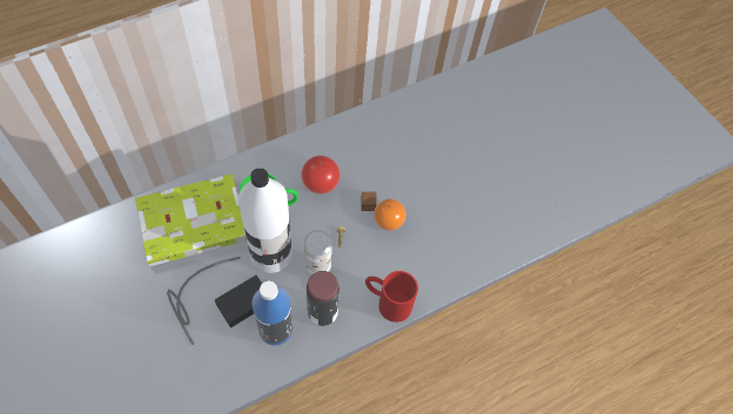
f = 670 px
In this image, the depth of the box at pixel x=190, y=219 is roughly 1.4 m.
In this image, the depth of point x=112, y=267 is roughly 1.4 m.
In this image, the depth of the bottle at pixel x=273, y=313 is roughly 1.2 m.
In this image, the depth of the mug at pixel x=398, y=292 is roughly 1.4 m.
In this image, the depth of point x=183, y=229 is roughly 1.4 m.
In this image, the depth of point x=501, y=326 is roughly 2.3 m.
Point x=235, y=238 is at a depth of 1.4 m.
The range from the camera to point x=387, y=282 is 1.3 m.
